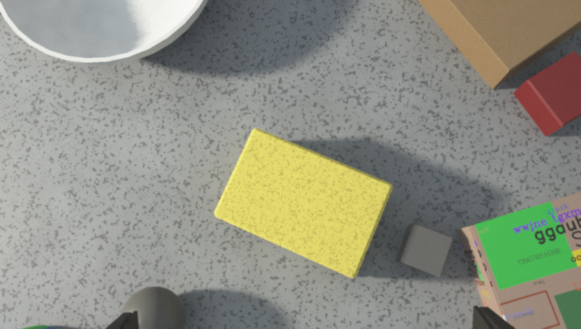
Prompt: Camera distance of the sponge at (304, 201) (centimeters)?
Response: That's 32.1 cm.

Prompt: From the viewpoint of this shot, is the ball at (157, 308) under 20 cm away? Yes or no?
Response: No.

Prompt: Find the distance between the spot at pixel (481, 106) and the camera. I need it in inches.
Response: It's about 14.3 in away.

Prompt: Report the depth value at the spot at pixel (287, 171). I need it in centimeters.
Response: Looks like 32.5 cm.

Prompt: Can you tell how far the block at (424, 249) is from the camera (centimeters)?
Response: The block at (424, 249) sits about 32.1 cm away.

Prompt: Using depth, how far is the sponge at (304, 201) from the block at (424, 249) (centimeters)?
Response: About 8.3 cm.

